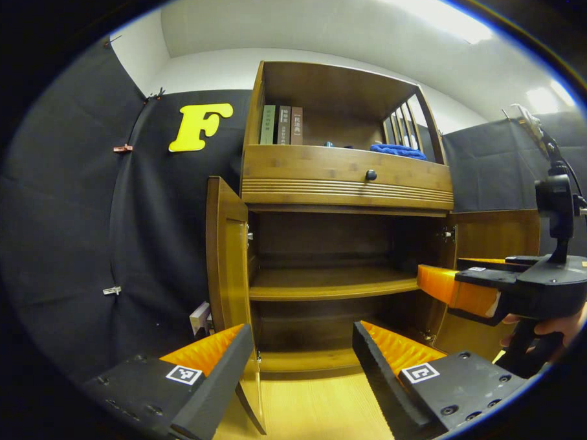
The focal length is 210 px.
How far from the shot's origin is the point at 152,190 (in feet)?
2.443

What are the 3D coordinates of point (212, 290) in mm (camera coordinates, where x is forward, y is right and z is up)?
(146, -64, -63)

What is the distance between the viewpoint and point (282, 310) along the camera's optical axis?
2.499 ft

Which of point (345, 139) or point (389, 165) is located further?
point (345, 139)

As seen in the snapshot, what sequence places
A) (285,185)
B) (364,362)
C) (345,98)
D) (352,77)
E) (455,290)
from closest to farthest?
(364,362)
(455,290)
(285,185)
(352,77)
(345,98)

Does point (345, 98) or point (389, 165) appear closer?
point (389, 165)

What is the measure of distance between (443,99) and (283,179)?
1952 millimetres

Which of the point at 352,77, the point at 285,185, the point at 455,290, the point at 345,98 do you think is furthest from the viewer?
the point at 345,98

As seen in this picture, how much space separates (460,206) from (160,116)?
1.751 meters

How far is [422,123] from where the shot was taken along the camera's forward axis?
98.4 cm

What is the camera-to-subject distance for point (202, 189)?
80.2 cm

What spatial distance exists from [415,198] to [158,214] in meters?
0.918

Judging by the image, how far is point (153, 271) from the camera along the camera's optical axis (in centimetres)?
72.0

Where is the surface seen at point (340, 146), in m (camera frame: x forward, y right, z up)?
(0.826, 0.198, 0.361)

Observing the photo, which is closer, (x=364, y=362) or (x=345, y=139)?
(x=364, y=362)

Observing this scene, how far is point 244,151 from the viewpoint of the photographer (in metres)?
0.425

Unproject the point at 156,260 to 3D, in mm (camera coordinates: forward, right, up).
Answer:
(731, -589, -188)

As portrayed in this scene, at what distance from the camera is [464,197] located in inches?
36.43

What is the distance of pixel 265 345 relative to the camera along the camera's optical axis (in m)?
0.576

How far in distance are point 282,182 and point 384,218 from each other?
1.822 ft

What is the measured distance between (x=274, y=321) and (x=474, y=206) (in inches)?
49.86

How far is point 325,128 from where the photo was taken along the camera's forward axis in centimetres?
82.0

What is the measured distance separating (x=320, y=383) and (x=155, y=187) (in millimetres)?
1031
